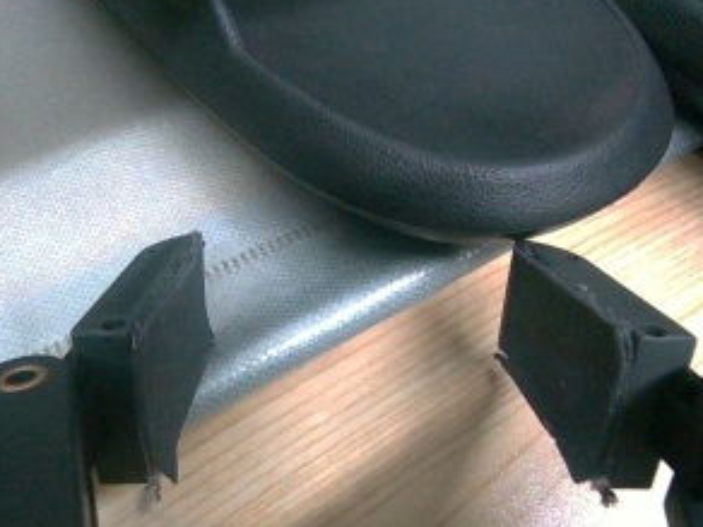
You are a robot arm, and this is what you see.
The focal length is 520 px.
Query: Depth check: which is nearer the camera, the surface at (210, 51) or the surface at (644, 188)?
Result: surface at (210, 51)
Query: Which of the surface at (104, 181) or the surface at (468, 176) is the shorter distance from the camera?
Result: surface at (468, 176)
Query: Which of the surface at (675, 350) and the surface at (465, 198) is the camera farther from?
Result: surface at (465, 198)
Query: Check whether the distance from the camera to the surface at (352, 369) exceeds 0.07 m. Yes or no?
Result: Yes
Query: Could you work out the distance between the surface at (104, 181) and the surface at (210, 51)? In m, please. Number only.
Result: 0.046
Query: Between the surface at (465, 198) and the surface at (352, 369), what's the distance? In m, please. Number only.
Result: 0.042
